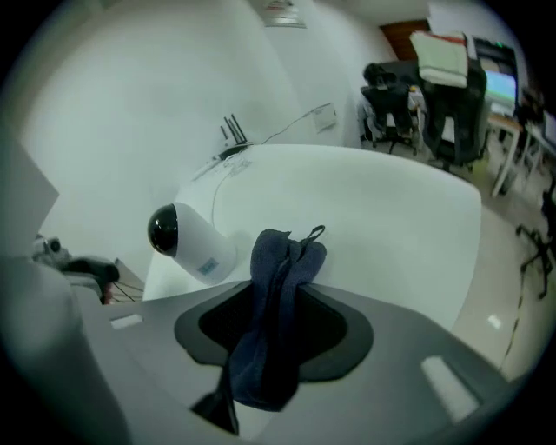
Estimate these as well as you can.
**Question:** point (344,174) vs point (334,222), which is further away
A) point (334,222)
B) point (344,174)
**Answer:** B

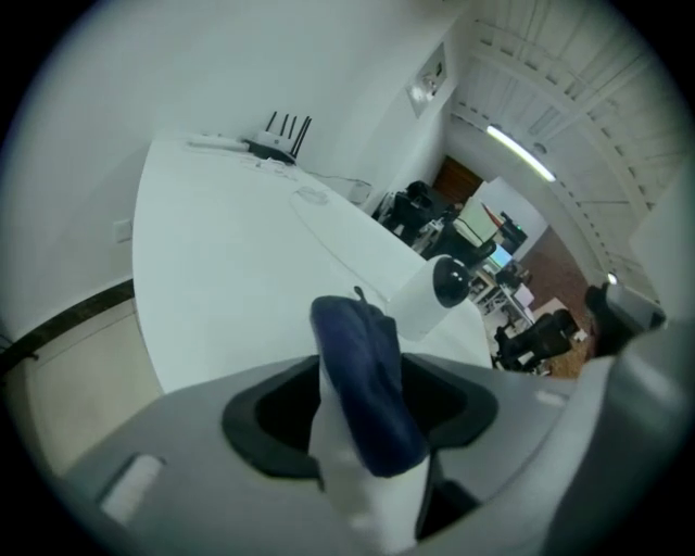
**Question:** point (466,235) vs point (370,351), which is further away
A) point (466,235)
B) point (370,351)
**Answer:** A

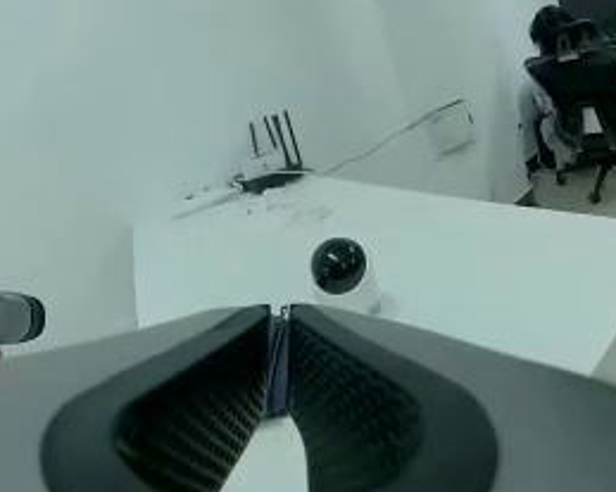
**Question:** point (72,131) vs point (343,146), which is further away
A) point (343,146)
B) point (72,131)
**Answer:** A

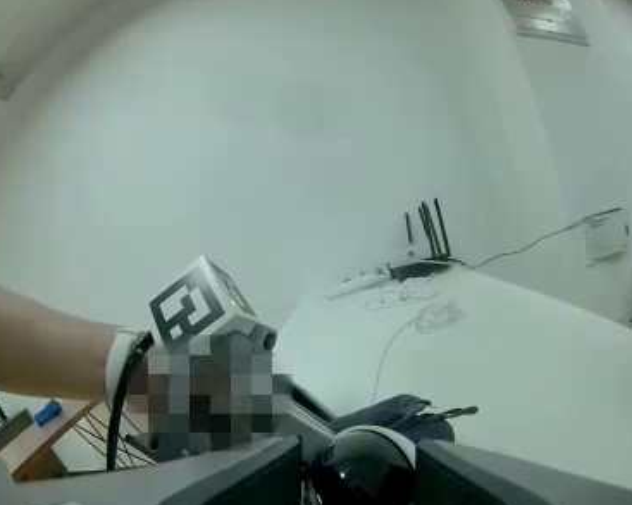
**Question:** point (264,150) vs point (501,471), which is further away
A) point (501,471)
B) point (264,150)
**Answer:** B

